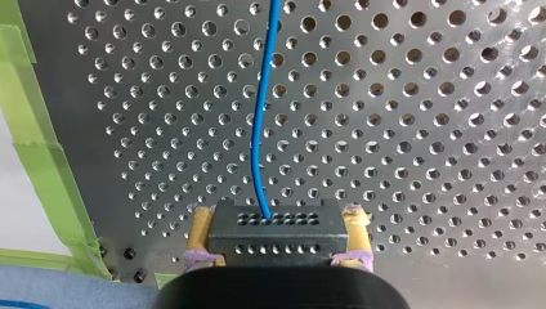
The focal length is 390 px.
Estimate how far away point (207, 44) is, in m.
0.238
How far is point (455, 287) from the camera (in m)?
0.311
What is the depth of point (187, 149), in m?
0.283
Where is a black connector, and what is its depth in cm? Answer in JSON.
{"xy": [277, 232], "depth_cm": 10.8}
